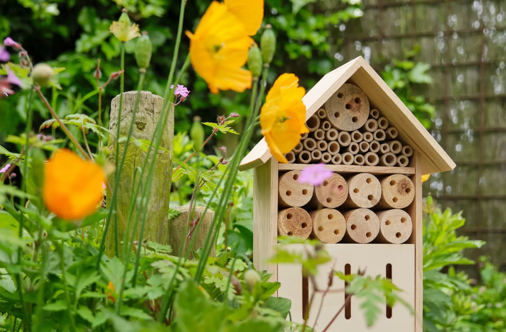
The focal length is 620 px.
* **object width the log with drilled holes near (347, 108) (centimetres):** 5.2
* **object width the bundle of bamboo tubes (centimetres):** 12.4
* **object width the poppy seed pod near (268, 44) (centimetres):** 1.1
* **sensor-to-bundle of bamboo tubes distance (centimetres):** 70.2
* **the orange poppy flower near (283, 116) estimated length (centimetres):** 6.4
